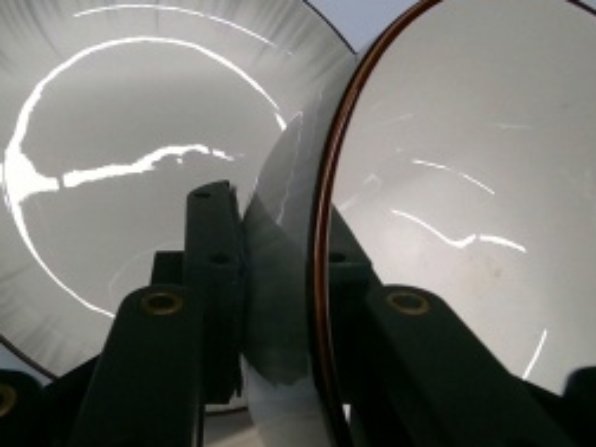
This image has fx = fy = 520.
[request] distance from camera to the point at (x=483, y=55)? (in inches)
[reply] Somewhere near 4 in.
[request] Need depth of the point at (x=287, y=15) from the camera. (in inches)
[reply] 9 in or so.
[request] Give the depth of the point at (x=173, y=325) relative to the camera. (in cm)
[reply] Close to 6 cm.
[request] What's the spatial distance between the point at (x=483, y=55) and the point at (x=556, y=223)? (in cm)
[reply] Just about 5 cm.
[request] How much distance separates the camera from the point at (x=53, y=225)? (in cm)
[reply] 17 cm or so.
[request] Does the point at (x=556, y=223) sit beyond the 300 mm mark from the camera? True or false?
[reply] false
